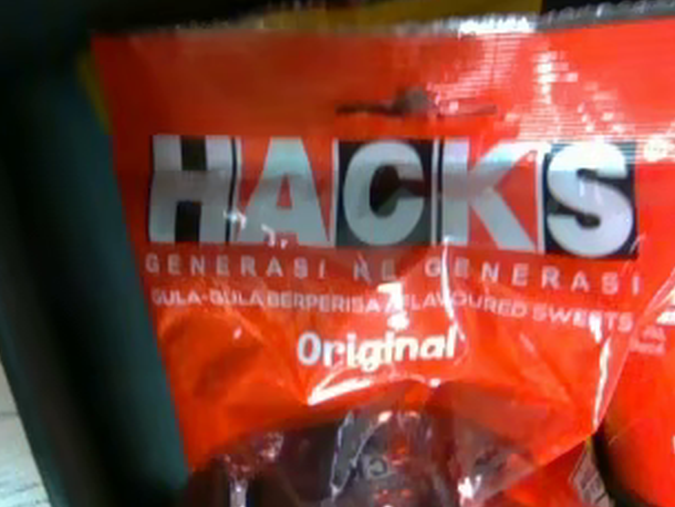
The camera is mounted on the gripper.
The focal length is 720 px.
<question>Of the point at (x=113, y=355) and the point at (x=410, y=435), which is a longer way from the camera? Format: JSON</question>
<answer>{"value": "point at (x=113, y=355)"}</answer>
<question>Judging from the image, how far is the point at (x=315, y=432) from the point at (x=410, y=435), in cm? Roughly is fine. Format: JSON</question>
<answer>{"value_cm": 2}</answer>
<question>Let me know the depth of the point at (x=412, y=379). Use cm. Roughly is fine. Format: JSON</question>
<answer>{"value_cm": 14}</answer>
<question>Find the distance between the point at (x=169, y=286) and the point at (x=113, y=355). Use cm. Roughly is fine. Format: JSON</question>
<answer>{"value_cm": 5}</answer>
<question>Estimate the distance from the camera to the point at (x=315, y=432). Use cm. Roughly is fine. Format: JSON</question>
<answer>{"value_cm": 14}</answer>
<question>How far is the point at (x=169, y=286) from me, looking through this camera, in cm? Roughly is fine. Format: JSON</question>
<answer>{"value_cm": 13}</answer>
